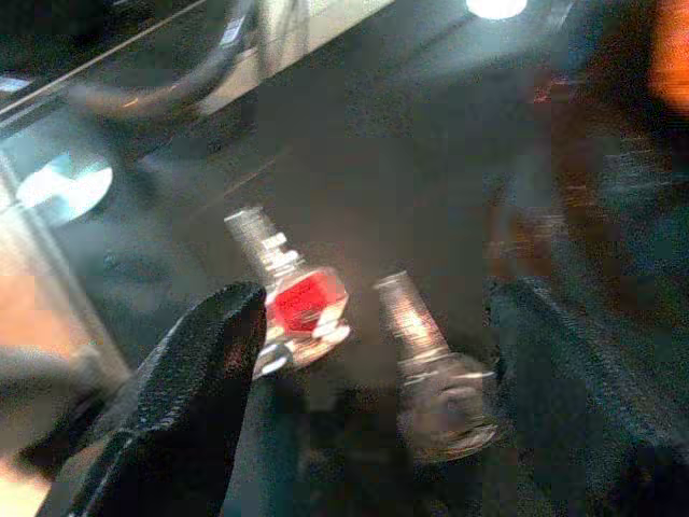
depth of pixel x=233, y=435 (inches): 3.2
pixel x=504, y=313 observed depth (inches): 3.7
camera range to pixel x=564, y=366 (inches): 2.8
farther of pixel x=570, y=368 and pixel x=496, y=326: pixel x=496, y=326
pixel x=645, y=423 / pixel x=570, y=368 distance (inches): 0.5
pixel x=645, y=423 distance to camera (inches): 2.3
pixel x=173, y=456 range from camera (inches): 2.4
